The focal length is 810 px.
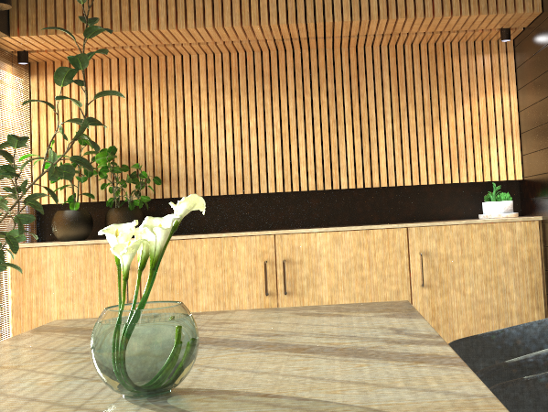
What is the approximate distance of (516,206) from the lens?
815 centimetres

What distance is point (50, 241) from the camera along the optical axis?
846 cm

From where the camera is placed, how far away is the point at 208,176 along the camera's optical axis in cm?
816

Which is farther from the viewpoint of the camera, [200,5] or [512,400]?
[200,5]

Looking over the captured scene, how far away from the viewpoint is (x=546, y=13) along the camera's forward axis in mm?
6719

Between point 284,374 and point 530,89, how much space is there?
575 cm

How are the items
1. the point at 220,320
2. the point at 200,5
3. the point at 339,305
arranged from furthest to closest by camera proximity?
the point at 200,5
the point at 339,305
the point at 220,320

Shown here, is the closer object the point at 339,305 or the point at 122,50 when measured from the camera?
the point at 339,305

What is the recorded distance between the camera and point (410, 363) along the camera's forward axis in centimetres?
248

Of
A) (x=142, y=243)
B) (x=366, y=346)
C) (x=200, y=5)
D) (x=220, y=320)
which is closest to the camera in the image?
(x=142, y=243)

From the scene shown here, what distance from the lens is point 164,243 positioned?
2281mm

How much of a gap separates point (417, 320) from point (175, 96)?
17.4 feet

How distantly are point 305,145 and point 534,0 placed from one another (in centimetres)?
264

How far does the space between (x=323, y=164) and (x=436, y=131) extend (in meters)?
1.20

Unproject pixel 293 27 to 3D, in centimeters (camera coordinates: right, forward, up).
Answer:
(17, 714, 158)

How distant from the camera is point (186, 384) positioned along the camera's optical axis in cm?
240

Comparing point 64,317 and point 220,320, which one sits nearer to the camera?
point 220,320

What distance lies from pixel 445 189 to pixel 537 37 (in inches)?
73.3

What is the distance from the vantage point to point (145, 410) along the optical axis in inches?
83.3

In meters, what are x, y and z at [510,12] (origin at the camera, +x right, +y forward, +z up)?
(2.07, 6.85, 1.69)

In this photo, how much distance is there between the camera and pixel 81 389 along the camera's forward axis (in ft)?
8.02

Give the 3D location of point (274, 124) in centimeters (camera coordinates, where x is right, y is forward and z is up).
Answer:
(0, 812, 81)

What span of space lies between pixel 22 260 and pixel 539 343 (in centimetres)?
546
